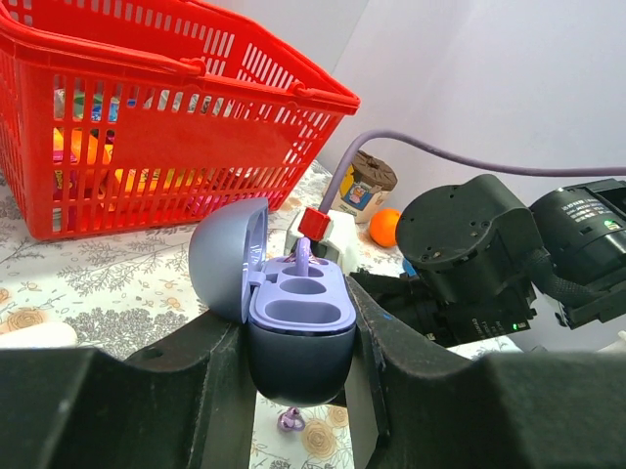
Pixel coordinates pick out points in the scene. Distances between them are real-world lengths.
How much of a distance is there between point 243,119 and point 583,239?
368mm

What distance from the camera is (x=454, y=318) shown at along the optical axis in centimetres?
25.8

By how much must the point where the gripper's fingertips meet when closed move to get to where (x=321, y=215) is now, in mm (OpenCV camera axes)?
(12, -33, 104)

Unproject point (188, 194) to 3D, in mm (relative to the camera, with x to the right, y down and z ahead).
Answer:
(-155, -57, 509)

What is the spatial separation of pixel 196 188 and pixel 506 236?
402 millimetres

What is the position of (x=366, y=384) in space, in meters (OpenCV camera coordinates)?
(0.014, 0.033, 0.087)

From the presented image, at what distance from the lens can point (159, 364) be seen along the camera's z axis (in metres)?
0.065

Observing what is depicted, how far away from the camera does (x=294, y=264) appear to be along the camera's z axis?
0.124 metres

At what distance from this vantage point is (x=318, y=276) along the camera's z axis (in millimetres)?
123

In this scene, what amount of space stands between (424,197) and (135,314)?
33.2 cm

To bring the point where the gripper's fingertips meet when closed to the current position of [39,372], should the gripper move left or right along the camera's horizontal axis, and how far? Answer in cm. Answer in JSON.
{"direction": "left", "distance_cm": 2.1}

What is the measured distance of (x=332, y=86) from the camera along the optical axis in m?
0.598

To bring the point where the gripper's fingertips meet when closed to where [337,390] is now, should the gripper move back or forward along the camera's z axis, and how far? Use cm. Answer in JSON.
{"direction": "back", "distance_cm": 5.0}

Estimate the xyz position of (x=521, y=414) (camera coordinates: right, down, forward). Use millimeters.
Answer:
(18, 15, 32)

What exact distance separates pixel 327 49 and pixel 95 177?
67.5 centimetres

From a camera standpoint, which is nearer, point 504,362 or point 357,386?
point 504,362

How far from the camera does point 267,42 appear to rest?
676mm

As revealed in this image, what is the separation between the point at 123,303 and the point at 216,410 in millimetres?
394

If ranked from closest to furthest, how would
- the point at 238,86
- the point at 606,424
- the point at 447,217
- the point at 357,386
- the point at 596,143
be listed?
the point at 606,424 → the point at 357,386 → the point at 447,217 → the point at 238,86 → the point at 596,143

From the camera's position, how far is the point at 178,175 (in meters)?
0.472

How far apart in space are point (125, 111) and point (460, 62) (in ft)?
2.170

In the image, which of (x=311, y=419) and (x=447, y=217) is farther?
(x=311, y=419)

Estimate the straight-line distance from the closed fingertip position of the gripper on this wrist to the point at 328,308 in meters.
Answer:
0.050

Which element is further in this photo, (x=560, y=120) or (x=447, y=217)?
(x=560, y=120)

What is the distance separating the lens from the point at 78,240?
0.455 meters

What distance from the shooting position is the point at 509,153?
72.3 centimetres

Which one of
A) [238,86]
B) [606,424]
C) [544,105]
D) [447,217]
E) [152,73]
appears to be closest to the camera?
[606,424]
